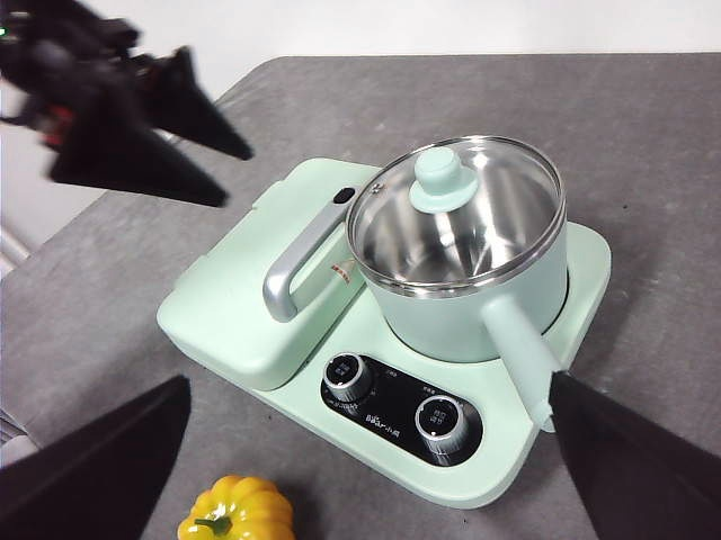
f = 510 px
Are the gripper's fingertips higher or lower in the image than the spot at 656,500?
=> Higher.
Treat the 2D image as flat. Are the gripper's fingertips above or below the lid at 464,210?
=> Below.
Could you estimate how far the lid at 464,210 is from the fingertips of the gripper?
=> 24 cm.
